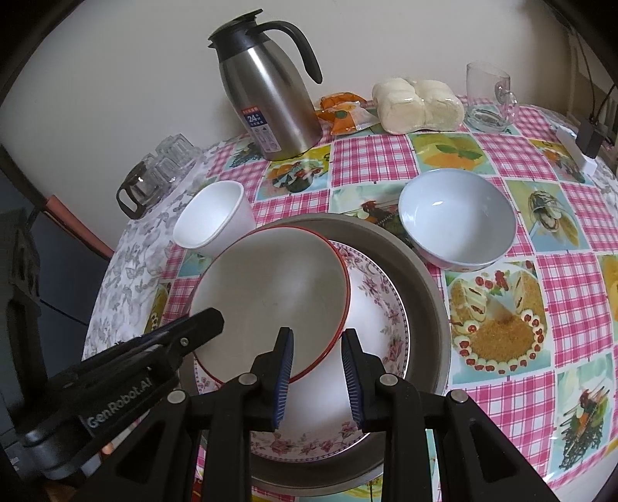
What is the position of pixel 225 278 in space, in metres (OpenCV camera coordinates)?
(-0.068, 0.005, 0.175)

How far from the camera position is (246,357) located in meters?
0.15

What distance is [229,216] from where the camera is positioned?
0.25m

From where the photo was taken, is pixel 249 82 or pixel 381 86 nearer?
pixel 249 82

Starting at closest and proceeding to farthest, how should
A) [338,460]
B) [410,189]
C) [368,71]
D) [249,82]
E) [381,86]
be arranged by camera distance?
[338,460], [410,189], [249,82], [381,86], [368,71]

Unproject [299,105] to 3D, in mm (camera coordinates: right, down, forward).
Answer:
(-23, -269, 315)

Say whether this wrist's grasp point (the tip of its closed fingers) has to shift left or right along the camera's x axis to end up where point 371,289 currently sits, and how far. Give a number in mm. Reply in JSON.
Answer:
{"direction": "right", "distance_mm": 44}

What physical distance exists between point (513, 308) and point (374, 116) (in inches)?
14.00

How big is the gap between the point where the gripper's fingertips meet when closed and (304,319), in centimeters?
3.0

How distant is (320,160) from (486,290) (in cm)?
30.1

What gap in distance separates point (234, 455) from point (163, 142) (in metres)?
0.76

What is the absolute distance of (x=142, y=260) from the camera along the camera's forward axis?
0.41m

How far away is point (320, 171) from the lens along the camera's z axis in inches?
13.24

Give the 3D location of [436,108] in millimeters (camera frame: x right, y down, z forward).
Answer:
(188, -251, 263)

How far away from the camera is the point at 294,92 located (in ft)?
0.97

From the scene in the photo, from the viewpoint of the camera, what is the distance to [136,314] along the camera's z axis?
337 millimetres

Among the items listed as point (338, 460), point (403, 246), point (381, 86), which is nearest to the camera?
point (338, 460)

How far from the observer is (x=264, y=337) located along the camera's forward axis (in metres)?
0.16

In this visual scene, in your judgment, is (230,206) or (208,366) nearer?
(208,366)

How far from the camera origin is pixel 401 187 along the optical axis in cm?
27.3

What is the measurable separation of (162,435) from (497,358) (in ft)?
0.77

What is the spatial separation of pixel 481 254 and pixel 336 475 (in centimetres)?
21.7

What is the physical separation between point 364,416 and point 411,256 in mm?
126

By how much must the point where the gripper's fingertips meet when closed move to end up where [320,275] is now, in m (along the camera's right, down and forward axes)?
(0.003, -0.034, 0.025)

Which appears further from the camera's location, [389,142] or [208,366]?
[389,142]

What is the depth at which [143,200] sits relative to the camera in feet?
1.61

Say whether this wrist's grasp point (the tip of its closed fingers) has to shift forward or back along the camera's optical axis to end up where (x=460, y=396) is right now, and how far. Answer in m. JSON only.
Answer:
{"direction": "back", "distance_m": 0.067}
